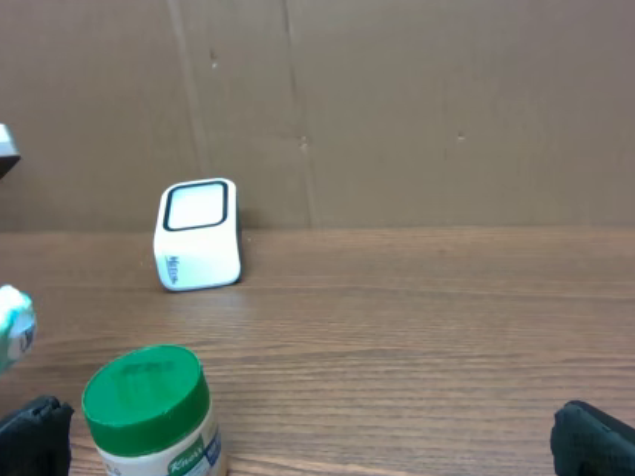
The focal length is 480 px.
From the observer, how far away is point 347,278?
0.52 metres

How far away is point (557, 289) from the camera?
0.46m

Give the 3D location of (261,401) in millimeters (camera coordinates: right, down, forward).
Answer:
(-42, 124, 363)

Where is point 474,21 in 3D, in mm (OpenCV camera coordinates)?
(169, -234, 519)

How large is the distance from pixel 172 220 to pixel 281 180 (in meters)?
0.16

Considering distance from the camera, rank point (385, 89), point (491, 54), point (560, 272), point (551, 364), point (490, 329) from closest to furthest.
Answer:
point (551, 364)
point (490, 329)
point (560, 272)
point (491, 54)
point (385, 89)

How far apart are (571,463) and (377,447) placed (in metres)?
0.24

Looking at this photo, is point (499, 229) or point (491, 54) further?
point (499, 229)

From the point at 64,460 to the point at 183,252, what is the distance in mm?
432

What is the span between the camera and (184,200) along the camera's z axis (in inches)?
22.19

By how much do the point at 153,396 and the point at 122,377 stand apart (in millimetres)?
32

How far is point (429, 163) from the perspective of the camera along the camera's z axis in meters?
0.59

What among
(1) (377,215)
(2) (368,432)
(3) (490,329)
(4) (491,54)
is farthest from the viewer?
(1) (377,215)

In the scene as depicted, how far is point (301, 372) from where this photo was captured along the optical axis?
1.275 feet

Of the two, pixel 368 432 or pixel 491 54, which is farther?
pixel 491 54

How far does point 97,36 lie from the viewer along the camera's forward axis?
61.9cm

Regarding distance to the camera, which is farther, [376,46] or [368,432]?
[376,46]

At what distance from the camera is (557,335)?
39.5cm

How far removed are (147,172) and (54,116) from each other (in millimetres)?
154

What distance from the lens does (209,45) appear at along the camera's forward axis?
590 millimetres

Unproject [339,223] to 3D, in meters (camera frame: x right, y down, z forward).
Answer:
(0.029, -0.020, 0.649)

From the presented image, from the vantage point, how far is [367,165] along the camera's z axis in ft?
2.00

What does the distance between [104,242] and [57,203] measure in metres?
0.12
